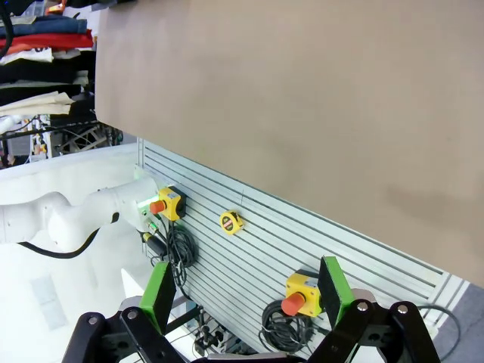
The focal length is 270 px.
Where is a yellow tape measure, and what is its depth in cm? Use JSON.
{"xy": [231, 221], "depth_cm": 68.5}
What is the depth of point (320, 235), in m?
0.542
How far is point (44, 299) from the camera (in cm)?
147.4
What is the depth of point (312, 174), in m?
0.372
